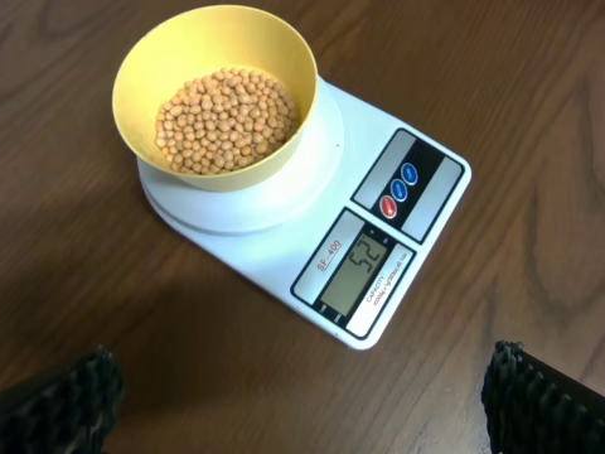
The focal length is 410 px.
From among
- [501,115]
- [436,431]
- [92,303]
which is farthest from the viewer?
[501,115]

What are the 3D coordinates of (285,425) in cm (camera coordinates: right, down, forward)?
(-1.0, 11.9, 24.4)

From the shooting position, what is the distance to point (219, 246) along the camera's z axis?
26.2 centimetres

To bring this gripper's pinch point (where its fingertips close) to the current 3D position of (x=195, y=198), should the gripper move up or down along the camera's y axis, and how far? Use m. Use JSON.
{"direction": "up", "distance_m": 0.051}

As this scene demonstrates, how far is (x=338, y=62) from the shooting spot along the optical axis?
1.116ft

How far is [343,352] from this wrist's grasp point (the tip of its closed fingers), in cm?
17.1

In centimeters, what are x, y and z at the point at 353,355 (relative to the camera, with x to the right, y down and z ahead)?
(3.2, 8.0, 25.7)

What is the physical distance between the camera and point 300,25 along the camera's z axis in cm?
35.6

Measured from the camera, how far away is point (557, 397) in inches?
2.94

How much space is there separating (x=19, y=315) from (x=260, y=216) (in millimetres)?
179

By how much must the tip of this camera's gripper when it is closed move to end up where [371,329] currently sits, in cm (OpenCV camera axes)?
(4.2, 2.8, 15.2)

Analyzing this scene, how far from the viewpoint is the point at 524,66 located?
33.0 centimetres

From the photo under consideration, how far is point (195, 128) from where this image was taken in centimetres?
26.0

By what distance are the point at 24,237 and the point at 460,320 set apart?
310 mm

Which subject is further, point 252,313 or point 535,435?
point 252,313

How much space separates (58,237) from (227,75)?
168 mm

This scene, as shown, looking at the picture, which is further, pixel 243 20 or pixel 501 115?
pixel 501 115

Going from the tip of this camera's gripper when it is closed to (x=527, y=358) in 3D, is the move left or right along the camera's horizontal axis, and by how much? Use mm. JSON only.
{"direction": "right", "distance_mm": 49}

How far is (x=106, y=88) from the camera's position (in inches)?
13.43

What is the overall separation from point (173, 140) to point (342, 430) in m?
0.206

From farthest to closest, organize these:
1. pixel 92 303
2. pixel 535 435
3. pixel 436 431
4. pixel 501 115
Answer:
pixel 501 115, pixel 92 303, pixel 436 431, pixel 535 435

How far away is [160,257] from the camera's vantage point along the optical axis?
0.937 ft

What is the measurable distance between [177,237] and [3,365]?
13.6cm

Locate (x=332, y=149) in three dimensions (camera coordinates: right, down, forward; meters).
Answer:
(0.019, -0.051, 0.269)

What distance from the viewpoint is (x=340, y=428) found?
0.242 meters

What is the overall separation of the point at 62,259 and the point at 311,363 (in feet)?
0.622

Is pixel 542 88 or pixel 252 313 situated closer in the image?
pixel 252 313
